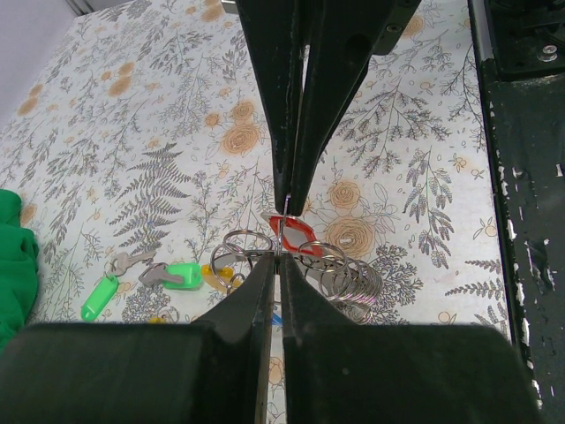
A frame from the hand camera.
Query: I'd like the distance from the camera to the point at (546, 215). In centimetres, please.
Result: Its depth is about 23.8cm.
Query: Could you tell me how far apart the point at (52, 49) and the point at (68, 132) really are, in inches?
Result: Best guess: 11.5in.
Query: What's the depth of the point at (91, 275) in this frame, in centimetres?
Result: Somewhere near 34.8cm.
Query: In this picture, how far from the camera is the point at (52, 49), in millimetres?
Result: The depth is 657mm.
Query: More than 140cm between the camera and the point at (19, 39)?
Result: no
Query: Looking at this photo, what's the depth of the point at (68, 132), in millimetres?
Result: It's about 492mm away.
